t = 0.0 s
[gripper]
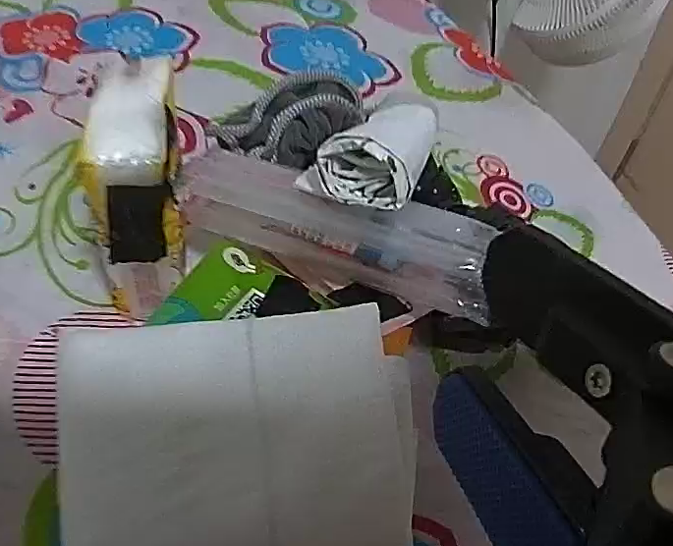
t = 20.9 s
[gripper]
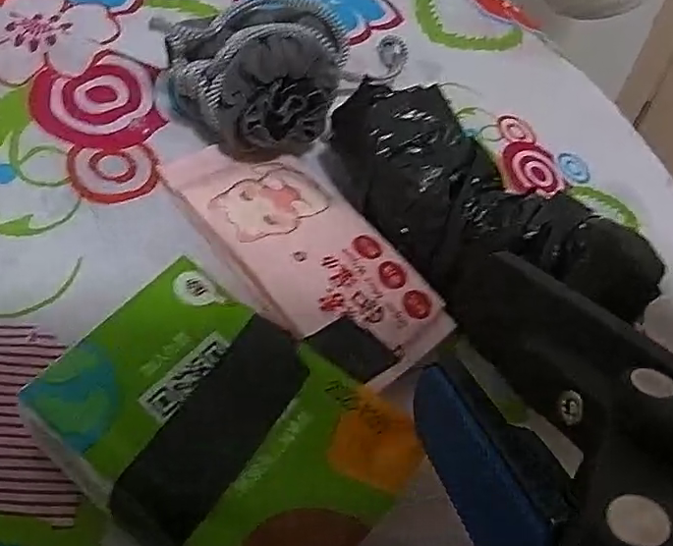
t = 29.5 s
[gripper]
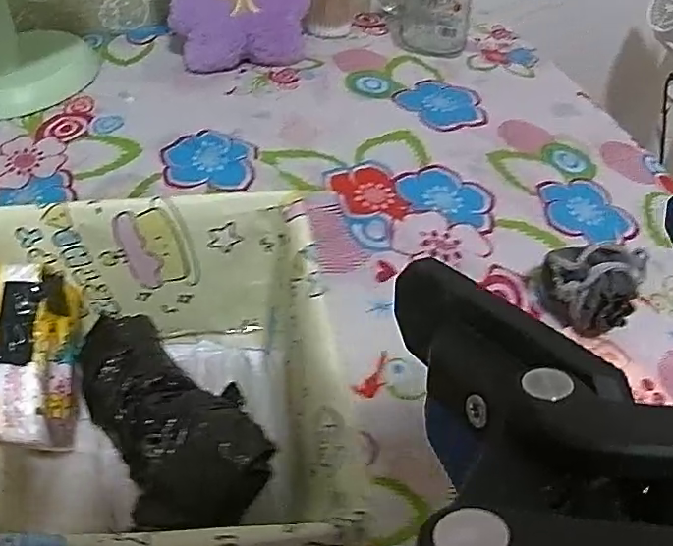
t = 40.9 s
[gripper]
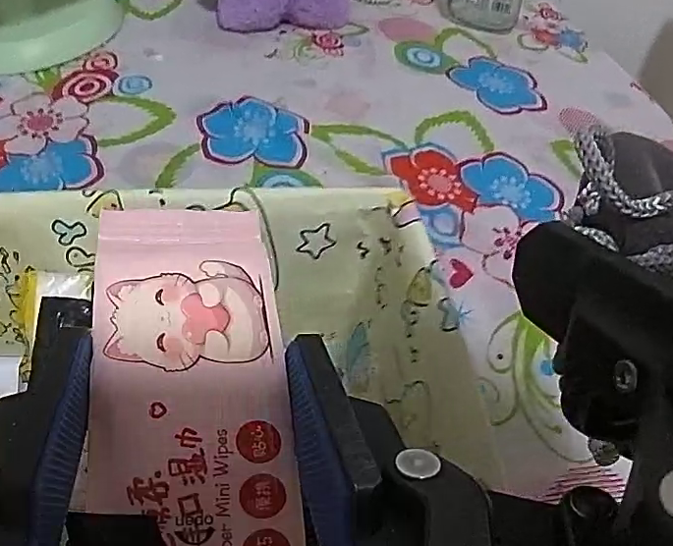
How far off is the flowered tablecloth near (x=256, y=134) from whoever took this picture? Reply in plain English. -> Looking through the camera, the flowered tablecloth near (x=256, y=134) is about 386 mm away.
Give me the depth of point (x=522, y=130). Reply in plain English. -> As far as I can tell, point (x=522, y=130) is 431 mm from the camera.
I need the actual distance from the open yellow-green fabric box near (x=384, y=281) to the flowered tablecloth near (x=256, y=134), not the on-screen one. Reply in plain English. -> The open yellow-green fabric box near (x=384, y=281) and the flowered tablecloth near (x=256, y=134) sit about 208 mm from each other.
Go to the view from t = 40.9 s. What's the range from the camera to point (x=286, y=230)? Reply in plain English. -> The estimated depth of point (x=286, y=230) from the camera is 207 mm.
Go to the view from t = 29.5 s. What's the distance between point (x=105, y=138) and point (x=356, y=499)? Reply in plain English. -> The actual distance between point (x=105, y=138) and point (x=356, y=499) is close to 387 mm.
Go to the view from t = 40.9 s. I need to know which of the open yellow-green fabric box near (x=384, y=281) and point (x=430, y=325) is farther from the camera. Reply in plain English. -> As for the open yellow-green fabric box near (x=384, y=281) and point (x=430, y=325), the farther away is the open yellow-green fabric box near (x=384, y=281).
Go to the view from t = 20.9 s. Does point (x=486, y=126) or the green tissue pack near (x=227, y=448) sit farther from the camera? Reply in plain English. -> Out of point (x=486, y=126) and the green tissue pack near (x=227, y=448), the one further from the camera is point (x=486, y=126).
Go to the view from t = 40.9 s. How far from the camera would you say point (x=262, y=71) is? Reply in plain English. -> Measured from the camera, point (x=262, y=71) is 443 mm away.
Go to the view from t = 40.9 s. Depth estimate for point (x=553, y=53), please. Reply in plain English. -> In camera coordinates, point (x=553, y=53) has a depth of 536 mm.
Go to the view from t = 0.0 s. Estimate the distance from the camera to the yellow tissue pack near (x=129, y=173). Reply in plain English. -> The range from the camera to the yellow tissue pack near (x=129, y=173) is 148 mm.
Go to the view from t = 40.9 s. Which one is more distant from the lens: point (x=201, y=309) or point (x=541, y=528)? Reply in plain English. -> Of the two, point (x=201, y=309) and point (x=541, y=528), the farther is point (x=201, y=309).
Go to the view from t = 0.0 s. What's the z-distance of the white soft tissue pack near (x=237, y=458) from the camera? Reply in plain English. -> The distance from the camera to the white soft tissue pack near (x=237, y=458) comes out to 135 mm.
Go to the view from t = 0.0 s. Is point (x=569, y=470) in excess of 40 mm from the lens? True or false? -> true
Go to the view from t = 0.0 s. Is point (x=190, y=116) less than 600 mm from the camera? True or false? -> true
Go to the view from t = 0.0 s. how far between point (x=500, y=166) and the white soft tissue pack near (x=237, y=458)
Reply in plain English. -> The Euclidean distance from point (x=500, y=166) to the white soft tissue pack near (x=237, y=458) measures 218 mm.
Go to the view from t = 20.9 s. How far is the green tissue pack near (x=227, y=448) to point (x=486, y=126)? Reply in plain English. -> Taking depth into account, the green tissue pack near (x=227, y=448) and point (x=486, y=126) are 171 mm apart.
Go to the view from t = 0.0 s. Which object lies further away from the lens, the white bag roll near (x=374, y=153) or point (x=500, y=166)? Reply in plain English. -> In terms of distance to the camera, between the white bag roll near (x=374, y=153) and point (x=500, y=166) the larger belongs to point (x=500, y=166).
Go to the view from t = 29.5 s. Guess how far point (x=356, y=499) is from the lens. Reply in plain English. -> Looking through the camera, point (x=356, y=499) is about 160 mm away.
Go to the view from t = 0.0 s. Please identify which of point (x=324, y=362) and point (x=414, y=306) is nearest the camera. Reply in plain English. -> When point (x=324, y=362) and point (x=414, y=306) are compared by distance to the camera, the closer is point (x=324, y=362).
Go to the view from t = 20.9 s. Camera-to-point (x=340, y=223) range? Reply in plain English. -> The estimated depth of point (x=340, y=223) from the camera is 172 mm.
